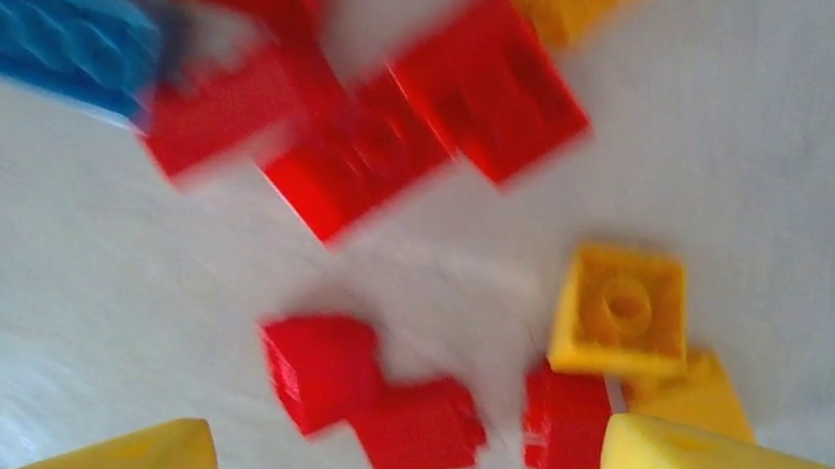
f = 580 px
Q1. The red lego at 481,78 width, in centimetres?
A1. 3.3

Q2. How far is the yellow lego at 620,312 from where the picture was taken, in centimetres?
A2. 16.8

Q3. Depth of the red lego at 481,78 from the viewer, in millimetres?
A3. 140

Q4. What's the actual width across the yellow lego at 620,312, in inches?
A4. 1.3

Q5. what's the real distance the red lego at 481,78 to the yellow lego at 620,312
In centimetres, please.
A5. 8.1

